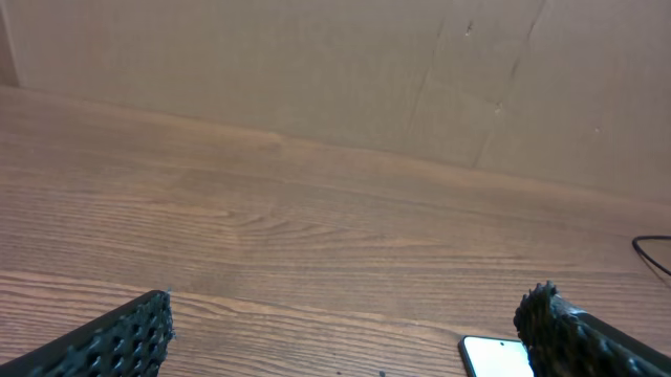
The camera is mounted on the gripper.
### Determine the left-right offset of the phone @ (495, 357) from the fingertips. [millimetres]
Maybe 134 millimetres to the right.

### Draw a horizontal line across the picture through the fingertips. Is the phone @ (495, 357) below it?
Yes.

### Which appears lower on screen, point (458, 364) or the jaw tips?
In the camera image, point (458, 364) appears lower than the jaw tips.

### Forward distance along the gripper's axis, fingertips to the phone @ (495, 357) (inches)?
4.8 inches in the pointing direction.

